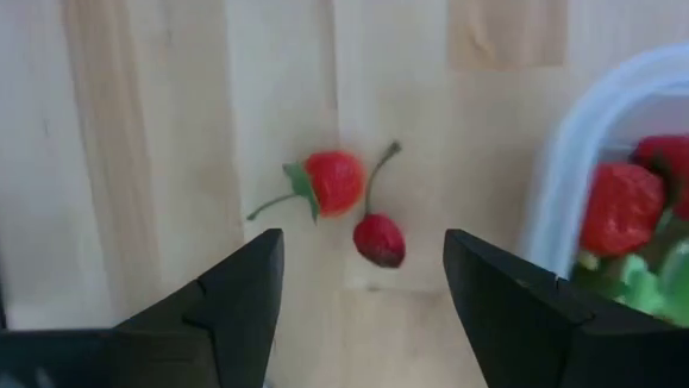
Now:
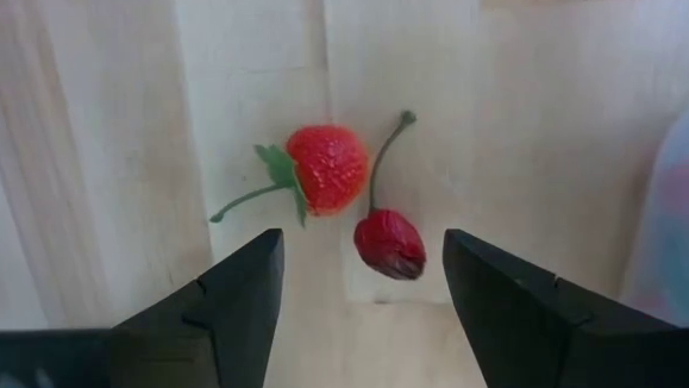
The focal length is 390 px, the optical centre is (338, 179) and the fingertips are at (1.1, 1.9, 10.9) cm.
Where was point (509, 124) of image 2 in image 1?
[471, 154]
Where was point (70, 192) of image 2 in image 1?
[140, 195]
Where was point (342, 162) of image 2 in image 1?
[345, 178]
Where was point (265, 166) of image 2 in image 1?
[289, 179]
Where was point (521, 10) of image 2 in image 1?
[479, 71]
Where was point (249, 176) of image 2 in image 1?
[276, 186]
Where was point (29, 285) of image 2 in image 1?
[100, 270]
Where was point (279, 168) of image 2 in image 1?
[299, 181]
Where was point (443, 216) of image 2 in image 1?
[421, 221]
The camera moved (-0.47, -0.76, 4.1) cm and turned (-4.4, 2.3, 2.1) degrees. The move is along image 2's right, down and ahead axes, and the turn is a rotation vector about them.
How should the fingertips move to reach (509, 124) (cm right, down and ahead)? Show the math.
Match in image 1: (471, 154)
Lens distortion: small
With the camera's turn undone = (471, 154) rotated by (4.4, -2.3, -2.1) degrees = (453, 120)
Parallax in x = 453 − 509 = -56 px
Pixels from centre = 453 − 338 = 115 px
Depth = (focal length × move right − pixels from centre × move ahead) / parallax = (390 × (-0.47) − 115 × 4.1) / (-56) = (-183.3 − 471.5) / (-56) = -654.8 / (-56) = 11.7 cm
Right of the camera = (x − centre x) × depth / focal length = (509 − 338) × 11.7 / 390 = 5.1 cm
Down from the camera = (y − centre y) × depth / focal length = (124 − 179) × 11.7 / 390 = -1.6 cm
Offset = (right, down, depth) − fingertips = (5.1, -1.6, 11.7) − (1.1, 1.9, 10.9) = (4.0, -3.5, 0.8) cm
Between the fingers? no
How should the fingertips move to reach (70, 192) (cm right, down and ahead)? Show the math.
Match in image 1: (140, 195)
Lens distortion: small
With the camera's turn undone = (140, 195) rotated by (4.4, -2.3, -2.1) degrees = (120, 173)
Parallax in x = 120 − 70 = 50 px
Pixels from centre = 120 − 338 = -218 px
Depth = (focal length × move right − pixels from centre × move ahead) / parallax = (390 × (-0.47) − (-218) × 4.1) / 50 = (-183.3 − (-893.8)) / 50 = 710.5 / 50 = 14.2 cm
Right of the camera = (x − centre x) × depth / focal length = (70 − 338) × 14.2 / 390 = -9.8 cm
Down from the camera = (y − centre y) × depth / focal length = (192 − 179) × 14.2 / 390 = 0.5 cm
Offset = (right, down, depth) − fingertips = (-9.8, 0.5, 14.2) − (1.1, 1.9, 10.9) = (-10.9, -1.4, 3.3) cm
Between the fingers? no
